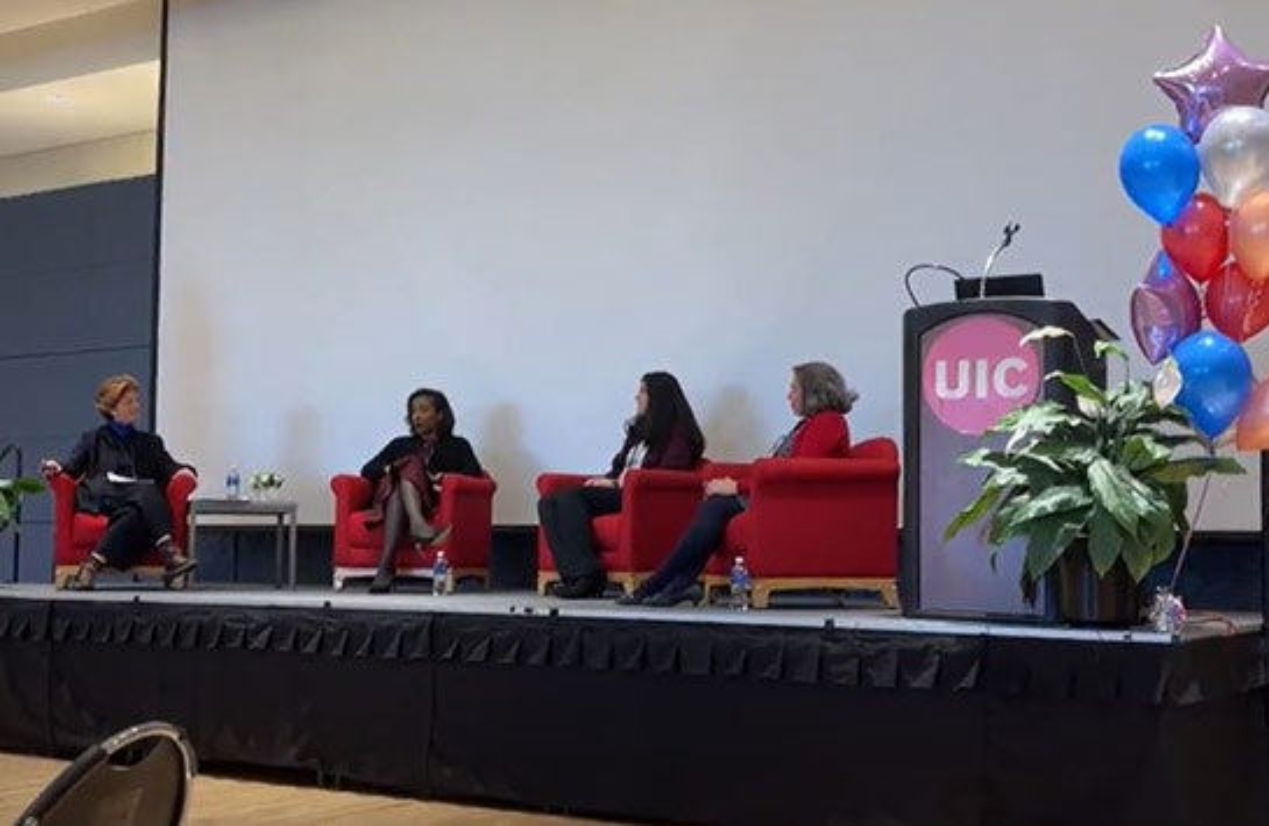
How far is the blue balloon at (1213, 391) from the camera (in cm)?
378.7
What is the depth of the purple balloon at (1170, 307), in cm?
403.5
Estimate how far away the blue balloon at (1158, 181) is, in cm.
380.9
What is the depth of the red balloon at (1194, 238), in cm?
389.8
